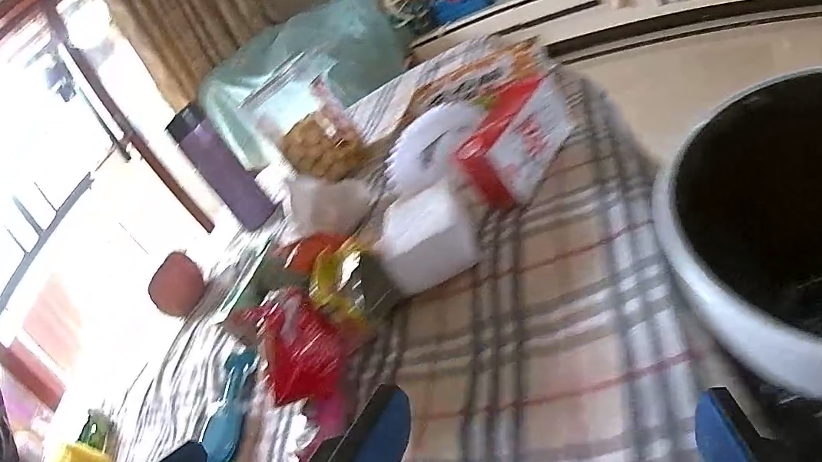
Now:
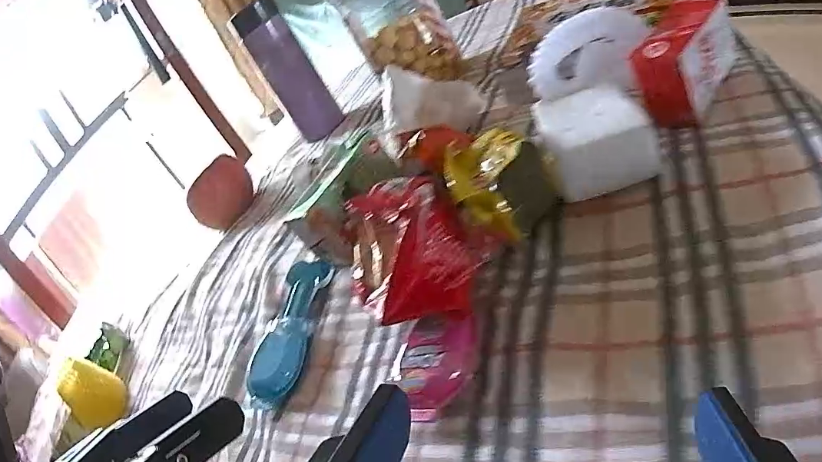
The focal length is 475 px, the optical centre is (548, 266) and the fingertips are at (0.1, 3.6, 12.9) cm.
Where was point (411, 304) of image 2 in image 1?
[293, 391]
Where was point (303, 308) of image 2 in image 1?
[237, 391]
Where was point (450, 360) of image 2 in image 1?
[322, 433]
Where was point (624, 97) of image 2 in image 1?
[450, 195]
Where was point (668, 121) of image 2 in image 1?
[503, 204]
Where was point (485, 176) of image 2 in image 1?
[340, 281]
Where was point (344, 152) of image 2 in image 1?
[256, 258]
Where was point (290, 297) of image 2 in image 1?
[227, 384]
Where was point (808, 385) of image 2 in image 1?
[566, 447]
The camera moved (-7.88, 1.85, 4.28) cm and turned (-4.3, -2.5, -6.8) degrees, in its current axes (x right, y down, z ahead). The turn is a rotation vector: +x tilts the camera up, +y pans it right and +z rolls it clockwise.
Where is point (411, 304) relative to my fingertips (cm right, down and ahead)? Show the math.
Match in image 1: (293, 391)
Lens distortion: too large to triangulate
Depth ≈ 19.7 cm
Right of the camera ≈ -5.9 cm
Down from the camera ≈ 1.6 cm
Offset = (right, down, depth) − fingertips = (-5.9, 1.6, 19.7) − (0.1, 3.6, 12.9) = (-6.0, -2.0, 6.8) cm
Between the fingers? no
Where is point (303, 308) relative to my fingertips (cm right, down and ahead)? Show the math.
Match in image 1: (237, 391)
Lens distortion: too large to triangulate
Depth ≈ 27.4 cm
Right of the camera ≈ -15.7 cm
Down from the camera ≈ 2.7 cm
Offset = (right, down, depth) − fingertips = (-15.7, 2.7, 27.4) − (0.1, 3.6, 12.9) = (-15.8, -0.9, 14.5) cm
Between the fingers? no
